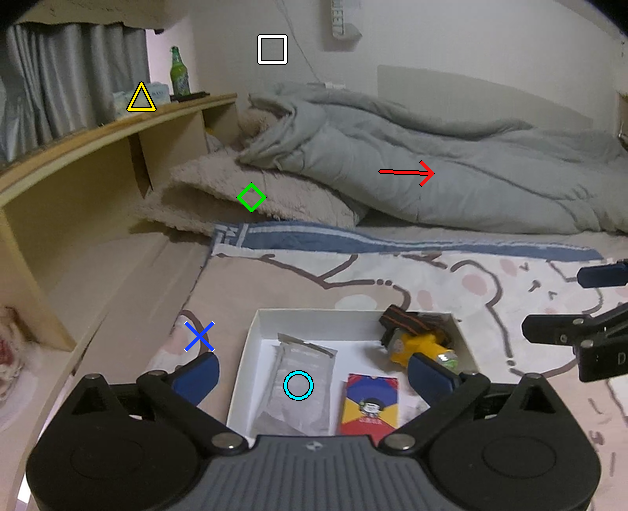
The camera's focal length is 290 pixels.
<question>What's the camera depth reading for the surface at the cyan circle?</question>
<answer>Approximately 31.0 cm.</answer>
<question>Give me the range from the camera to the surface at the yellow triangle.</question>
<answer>58.0 cm, roughly.</answer>
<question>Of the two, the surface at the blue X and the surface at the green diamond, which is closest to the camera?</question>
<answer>The surface at the blue X is the nearer one.</answer>
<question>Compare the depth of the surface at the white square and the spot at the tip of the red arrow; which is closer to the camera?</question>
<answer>The spot at the tip of the red arrow is nearer.</answer>
